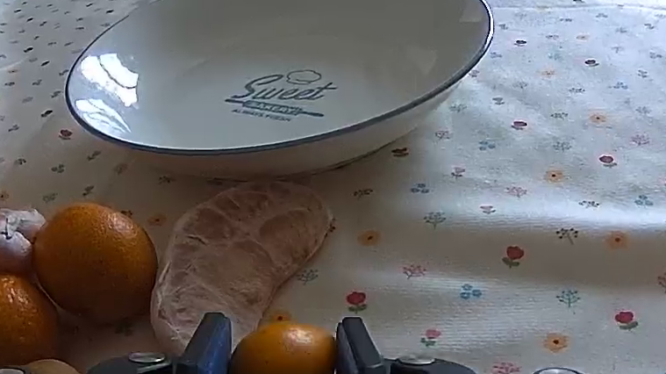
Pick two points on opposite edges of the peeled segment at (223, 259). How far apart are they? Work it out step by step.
Real span ≈ 4.1 cm
Opposite edges: (177, 223), (272, 297)
Span in pixels = √((272 − 177)² + (297 − 223)²) = 120 px
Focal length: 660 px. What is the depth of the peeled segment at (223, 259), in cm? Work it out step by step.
Depth = focal length × real span ÷ span in pixels = 660 × 4.1 ÷ 120 = 22.5 cm
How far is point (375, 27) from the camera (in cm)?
34.5
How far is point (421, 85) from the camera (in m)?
0.289
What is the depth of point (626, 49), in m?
0.309
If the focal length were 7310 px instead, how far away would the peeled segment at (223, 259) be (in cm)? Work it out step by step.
Depth = focal length × real span ÷ span in pixels = 7310 × 4.1 ÷ 120 = 249.8 cm
